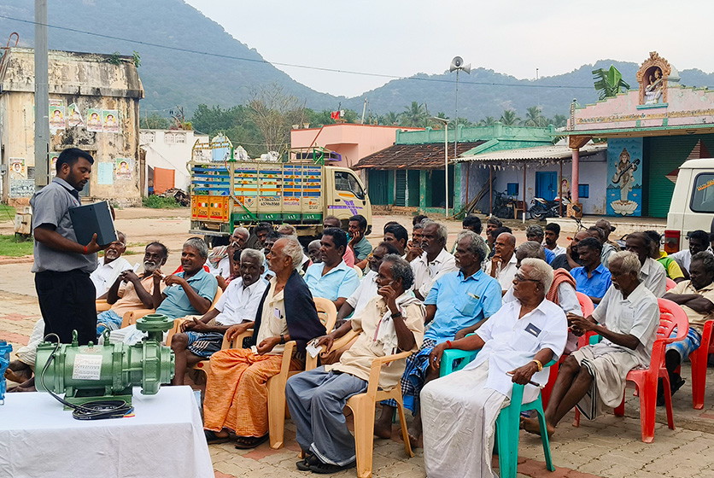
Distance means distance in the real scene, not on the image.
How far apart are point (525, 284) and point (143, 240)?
17515 mm

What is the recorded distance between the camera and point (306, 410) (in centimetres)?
448

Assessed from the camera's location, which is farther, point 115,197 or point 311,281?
point 115,197

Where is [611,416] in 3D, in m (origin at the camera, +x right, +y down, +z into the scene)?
(1.86, 1.29, 5.35)

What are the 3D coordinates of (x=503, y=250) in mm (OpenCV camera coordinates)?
(1216, 96, 6078)

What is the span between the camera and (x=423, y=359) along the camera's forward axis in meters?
4.83

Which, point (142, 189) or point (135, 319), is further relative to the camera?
point (142, 189)

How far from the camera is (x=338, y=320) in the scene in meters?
5.57

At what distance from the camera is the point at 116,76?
30391 millimetres

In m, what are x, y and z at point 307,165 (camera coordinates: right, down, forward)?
(-1.11, -1.67, 16.59)

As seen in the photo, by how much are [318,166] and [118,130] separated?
16.8 meters

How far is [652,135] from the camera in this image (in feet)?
69.6

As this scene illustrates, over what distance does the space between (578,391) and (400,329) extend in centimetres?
124

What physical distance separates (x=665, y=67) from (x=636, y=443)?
17.6 m

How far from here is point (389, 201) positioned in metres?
33.3

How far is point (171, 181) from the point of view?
38.8 meters

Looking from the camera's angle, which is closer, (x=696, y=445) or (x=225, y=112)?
(x=696, y=445)

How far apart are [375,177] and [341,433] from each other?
2995 cm

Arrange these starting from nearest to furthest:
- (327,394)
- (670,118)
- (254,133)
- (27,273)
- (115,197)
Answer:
(327,394)
(27,273)
(670,118)
(115,197)
(254,133)

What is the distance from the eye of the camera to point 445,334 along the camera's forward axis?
5102 mm

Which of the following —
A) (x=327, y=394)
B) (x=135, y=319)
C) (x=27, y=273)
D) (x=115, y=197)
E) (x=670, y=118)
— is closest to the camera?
(x=327, y=394)

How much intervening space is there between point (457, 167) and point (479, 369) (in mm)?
25318

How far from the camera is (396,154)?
1300 inches
